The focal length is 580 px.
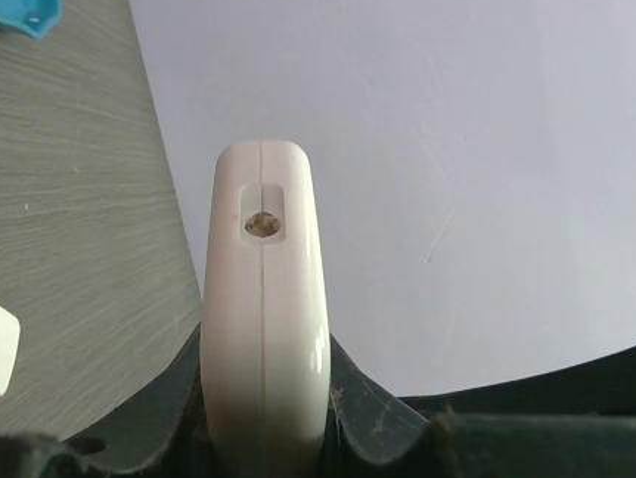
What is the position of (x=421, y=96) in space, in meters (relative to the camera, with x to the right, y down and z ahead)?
(0.133, -0.184, 0.771)

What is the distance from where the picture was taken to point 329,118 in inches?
30.49

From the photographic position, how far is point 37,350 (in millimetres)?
349

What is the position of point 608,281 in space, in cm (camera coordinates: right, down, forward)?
(38.4, 5.7, 78.9)

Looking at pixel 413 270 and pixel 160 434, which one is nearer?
pixel 160 434

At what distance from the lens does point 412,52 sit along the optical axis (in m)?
0.766

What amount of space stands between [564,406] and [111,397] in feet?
1.158

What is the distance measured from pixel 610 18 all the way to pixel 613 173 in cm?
19.3

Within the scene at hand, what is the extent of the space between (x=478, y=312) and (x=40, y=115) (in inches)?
23.43

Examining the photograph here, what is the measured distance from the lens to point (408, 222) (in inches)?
30.92

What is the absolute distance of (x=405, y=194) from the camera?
0.782 meters

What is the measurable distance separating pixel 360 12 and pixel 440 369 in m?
0.486

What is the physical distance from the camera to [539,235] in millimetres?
785

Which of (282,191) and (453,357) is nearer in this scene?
(282,191)

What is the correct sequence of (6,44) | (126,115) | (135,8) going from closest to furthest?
(6,44) → (126,115) → (135,8)

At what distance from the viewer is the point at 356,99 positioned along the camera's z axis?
2.533 ft

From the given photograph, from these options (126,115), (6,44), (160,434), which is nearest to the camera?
(160,434)

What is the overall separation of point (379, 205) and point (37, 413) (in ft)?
1.760

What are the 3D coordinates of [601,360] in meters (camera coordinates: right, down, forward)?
(0.087, 0.038, 0.181)

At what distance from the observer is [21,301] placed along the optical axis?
1.126 ft

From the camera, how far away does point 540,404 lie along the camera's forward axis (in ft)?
0.590

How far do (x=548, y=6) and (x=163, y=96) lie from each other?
1.664ft
